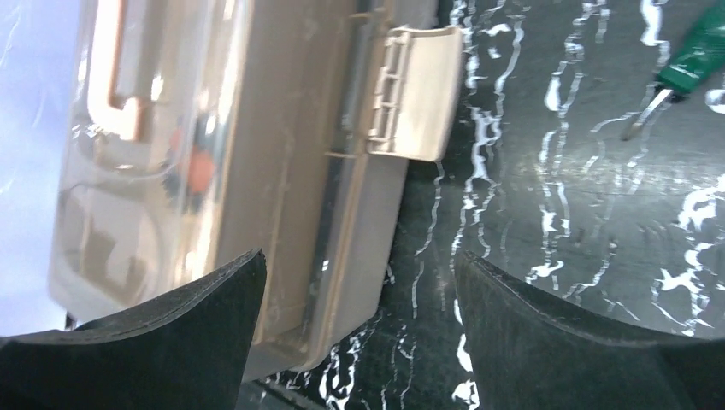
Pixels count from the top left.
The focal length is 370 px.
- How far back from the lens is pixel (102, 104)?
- 25.1 centimeters
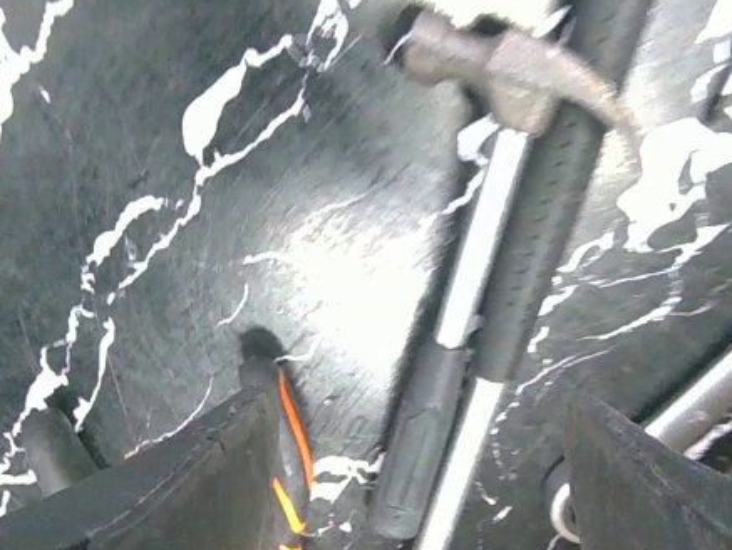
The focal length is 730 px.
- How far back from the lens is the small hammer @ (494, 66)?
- 17.6 centimeters
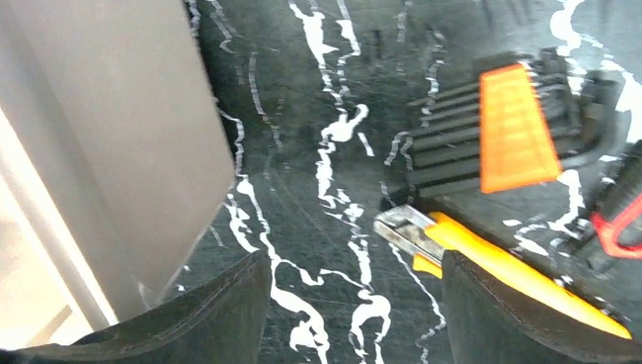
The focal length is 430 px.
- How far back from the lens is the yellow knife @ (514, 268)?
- 18.4 centimeters
